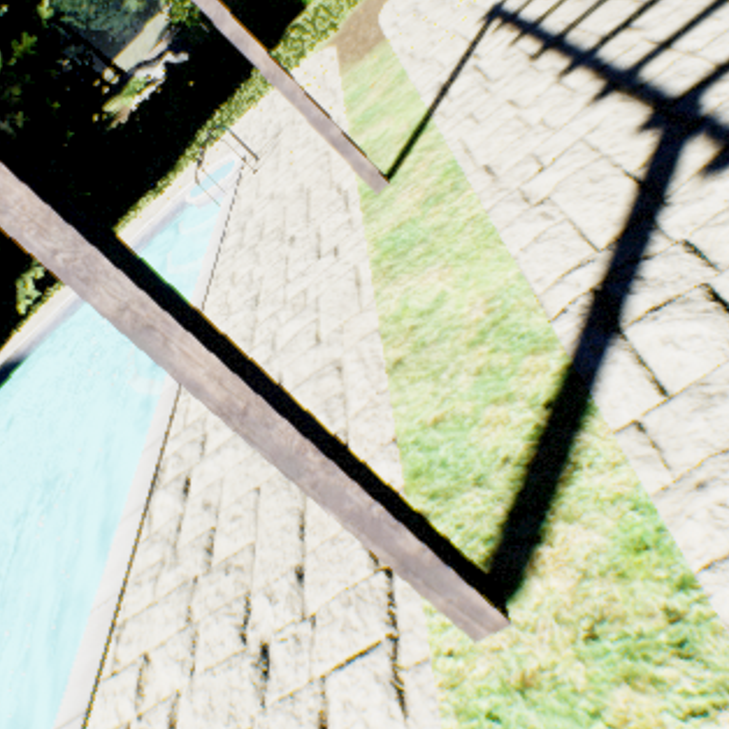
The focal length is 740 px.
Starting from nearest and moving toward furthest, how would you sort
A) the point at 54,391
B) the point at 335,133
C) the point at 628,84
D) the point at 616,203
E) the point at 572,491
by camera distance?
the point at 572,491, the point at 616,203, the point at 628,84, the point at 335,133, the point at 54,391

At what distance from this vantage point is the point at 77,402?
60.1 feet

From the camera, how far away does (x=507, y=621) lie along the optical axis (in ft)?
9.78

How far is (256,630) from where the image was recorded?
3948 mm

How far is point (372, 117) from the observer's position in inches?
356

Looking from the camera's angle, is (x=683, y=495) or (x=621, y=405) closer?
(x=683, y=495)

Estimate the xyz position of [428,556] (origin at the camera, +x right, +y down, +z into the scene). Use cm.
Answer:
(19, 64, 280)

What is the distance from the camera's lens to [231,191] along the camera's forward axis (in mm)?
11987

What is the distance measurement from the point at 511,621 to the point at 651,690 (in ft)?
1.84

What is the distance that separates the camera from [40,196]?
1.99m

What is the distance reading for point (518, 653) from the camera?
2.89 meters

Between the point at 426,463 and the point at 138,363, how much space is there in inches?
522

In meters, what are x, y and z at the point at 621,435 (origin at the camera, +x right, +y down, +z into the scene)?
(0.97, 0.24, 3.20)

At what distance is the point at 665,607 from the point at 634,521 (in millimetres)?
336

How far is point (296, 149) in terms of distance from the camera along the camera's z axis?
10.8 metres

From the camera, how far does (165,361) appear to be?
2.30 meters

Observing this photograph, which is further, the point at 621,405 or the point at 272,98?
the point at 272,98

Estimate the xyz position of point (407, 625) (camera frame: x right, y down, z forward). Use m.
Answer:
(0.14, 1.03, 3.30)

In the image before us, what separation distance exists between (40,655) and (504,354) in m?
10.2

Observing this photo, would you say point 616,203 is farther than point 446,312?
No

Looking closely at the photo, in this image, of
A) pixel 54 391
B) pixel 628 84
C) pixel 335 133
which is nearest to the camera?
pixel 628 84

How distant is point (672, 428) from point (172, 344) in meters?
1.90

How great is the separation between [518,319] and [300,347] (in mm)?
2163
